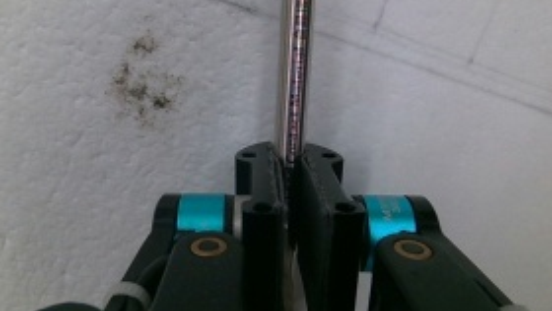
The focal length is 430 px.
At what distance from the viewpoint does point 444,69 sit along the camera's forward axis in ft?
0.337

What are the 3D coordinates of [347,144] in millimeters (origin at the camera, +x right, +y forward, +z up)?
(17, 106, 3)

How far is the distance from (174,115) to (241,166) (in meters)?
0.027

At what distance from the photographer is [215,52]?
0.099 meters

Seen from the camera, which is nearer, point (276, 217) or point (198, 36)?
point (276, 217)

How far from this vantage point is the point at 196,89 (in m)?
0.101

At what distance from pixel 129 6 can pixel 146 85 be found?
0.71 inches

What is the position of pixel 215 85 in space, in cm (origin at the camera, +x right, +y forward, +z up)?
(-1.4, 10.1, 1.7)

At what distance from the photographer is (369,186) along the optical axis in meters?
0.110

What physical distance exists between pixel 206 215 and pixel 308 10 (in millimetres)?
48

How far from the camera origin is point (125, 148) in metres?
0.104

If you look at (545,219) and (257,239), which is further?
(545,219)

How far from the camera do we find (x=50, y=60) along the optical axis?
9.7 cm

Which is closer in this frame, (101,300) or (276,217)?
(276,217)

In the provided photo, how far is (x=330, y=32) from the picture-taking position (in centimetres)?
9.9

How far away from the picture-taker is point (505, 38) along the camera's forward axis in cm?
10.2

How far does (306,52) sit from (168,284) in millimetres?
58

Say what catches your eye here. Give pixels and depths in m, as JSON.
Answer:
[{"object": "shaft", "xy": [298, 42], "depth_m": 0.091}]
